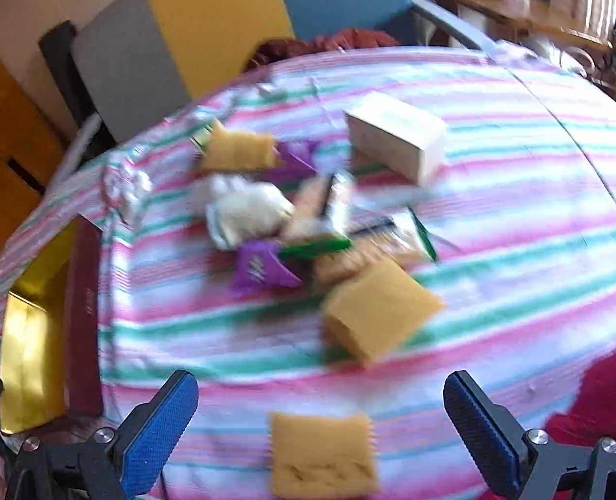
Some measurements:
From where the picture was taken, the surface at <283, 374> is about 212 millimeters away.
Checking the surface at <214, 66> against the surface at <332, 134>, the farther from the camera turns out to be the surface at <214, 66>.
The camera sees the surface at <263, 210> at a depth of 257 millimeters.
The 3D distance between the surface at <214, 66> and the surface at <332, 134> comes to 708 millimeters.
